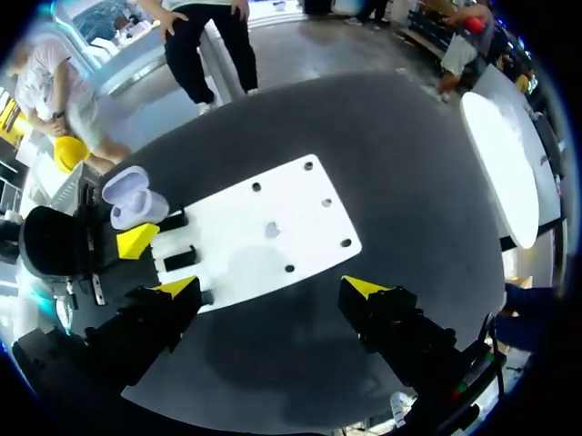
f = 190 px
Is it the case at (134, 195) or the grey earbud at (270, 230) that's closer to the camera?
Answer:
The case.
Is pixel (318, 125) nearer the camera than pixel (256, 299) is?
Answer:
No.
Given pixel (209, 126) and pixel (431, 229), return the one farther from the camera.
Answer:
Pixel (209, 126).
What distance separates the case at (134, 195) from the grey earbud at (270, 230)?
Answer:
17.0 cm.
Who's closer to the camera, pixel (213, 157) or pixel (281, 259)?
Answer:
Pixel (281, 259).
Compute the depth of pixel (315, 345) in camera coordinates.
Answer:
21.1 cm.
